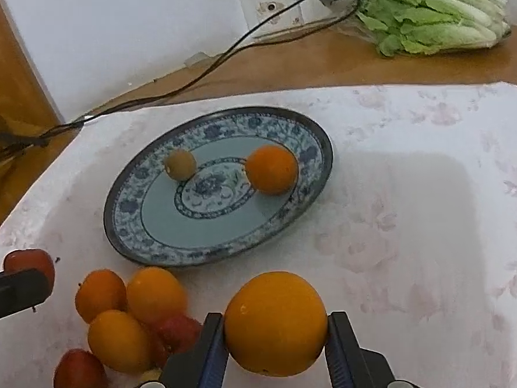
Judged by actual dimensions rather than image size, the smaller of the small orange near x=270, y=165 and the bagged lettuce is the small orange.
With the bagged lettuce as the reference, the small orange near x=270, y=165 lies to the left in the picture.
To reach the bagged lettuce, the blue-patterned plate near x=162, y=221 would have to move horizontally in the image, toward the right.
